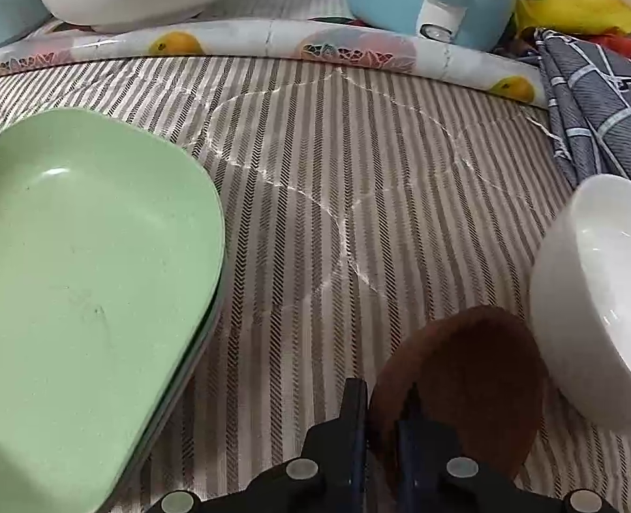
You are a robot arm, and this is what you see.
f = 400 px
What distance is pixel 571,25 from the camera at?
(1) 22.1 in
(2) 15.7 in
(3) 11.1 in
3
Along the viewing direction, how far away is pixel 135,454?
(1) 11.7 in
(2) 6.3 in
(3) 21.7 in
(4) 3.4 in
4
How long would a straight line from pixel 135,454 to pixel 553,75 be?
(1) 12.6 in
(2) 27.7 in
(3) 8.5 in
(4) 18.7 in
1
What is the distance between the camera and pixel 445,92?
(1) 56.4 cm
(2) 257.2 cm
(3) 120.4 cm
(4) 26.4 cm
4
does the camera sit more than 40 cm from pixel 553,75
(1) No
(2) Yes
1
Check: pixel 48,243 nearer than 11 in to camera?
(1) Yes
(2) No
1
